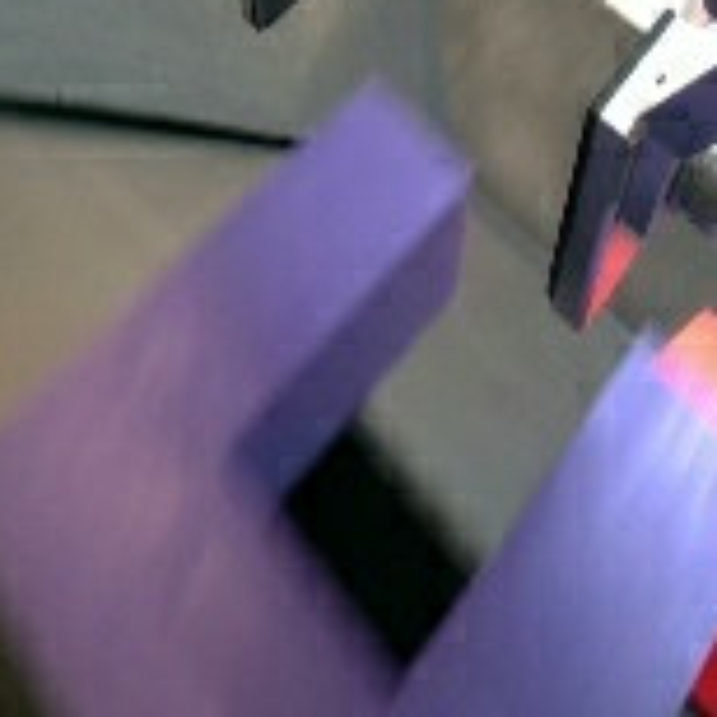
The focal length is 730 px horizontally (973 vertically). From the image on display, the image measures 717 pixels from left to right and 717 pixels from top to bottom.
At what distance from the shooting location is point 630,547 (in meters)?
0.114

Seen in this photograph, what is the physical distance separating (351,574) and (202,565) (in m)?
0.054

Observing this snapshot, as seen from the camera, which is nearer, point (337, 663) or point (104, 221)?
point (337, 663)

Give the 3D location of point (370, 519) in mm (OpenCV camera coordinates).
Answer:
(3, 25, 157)

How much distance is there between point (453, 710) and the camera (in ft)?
0.343

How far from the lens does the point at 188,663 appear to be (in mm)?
107

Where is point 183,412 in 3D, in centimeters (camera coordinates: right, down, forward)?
(-2.9, 0.7, 12.3)

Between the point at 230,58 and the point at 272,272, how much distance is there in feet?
0.899

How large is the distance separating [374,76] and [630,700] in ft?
1.467

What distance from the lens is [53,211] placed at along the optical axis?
0.825ft

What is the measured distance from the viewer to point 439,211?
14.2 centimetres

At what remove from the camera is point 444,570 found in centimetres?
14.8

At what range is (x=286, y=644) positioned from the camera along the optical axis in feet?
0.355

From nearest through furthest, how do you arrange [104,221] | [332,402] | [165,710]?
[165,710]
[332,402]
[104,221]

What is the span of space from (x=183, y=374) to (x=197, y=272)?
0.017 m

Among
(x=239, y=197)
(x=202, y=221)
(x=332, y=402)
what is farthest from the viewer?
(x=239, y=197)

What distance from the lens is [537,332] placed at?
0.431 metres

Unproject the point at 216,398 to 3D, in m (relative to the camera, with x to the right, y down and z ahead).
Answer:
(-0.024, 0.005, 0.124)

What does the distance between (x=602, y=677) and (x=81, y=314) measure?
172mm

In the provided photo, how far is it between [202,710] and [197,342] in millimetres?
46

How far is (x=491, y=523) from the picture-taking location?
261 mm

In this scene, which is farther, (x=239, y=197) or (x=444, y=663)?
(x=239, y=197)

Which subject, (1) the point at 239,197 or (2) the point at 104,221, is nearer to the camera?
(2) the point at 104,221
